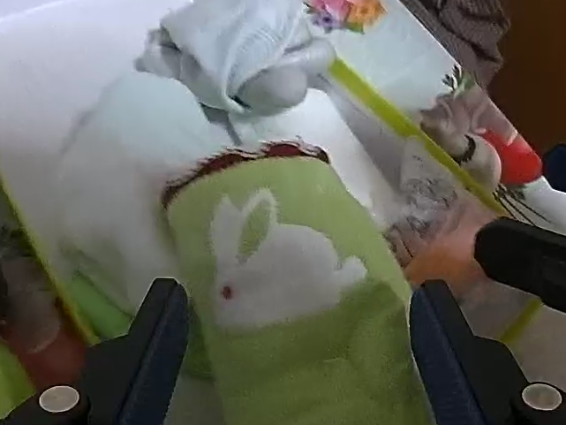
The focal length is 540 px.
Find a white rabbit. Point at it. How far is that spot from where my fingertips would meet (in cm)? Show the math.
Where the fingertips would meet: pixel (292, 296), depth ≈ 13.1 cm
White rabbit: pixel (290, 273), depth ≈ 13.3 cm
Forward = object depth − fingertip depth = 13.3 − 13.1 = 0.2 cm
Right of the fingertips ≈ -0.1 cm
Down from the fingertips ≈ -0.5 cm
Distance = √(forward² + right² + down²) = √(0.2² + (-0.1)² + (-0.5)²) = 0.5 cm
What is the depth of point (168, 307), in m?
0.107
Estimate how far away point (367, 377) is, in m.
0.115
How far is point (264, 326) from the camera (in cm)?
12.8
